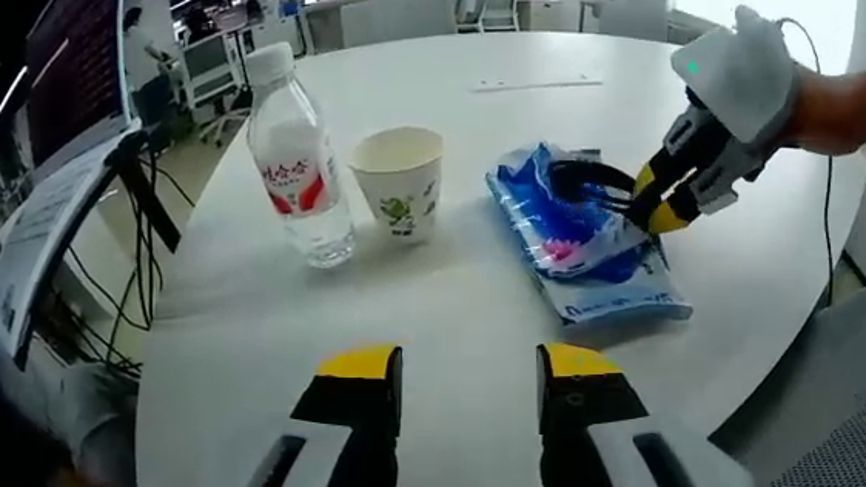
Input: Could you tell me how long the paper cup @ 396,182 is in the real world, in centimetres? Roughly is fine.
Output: Roughly 9 centimetres
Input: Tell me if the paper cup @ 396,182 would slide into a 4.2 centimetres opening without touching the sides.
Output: No
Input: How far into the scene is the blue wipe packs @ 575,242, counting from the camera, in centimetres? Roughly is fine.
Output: Roughly 24 centimetres
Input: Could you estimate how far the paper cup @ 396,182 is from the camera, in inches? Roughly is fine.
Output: Roughly 9 inches
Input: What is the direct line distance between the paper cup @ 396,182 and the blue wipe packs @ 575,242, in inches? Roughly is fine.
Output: Roughly 6 inches
